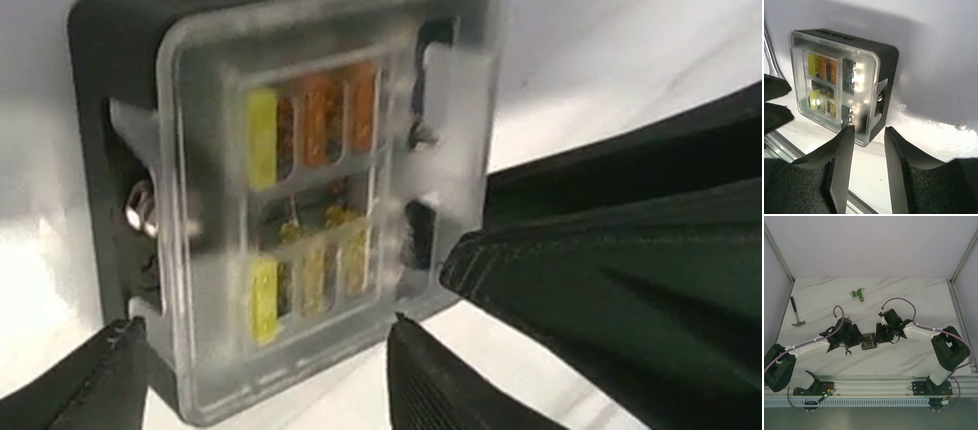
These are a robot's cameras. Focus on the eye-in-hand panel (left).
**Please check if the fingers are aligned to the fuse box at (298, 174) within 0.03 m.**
yes

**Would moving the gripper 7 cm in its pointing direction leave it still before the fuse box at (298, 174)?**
no

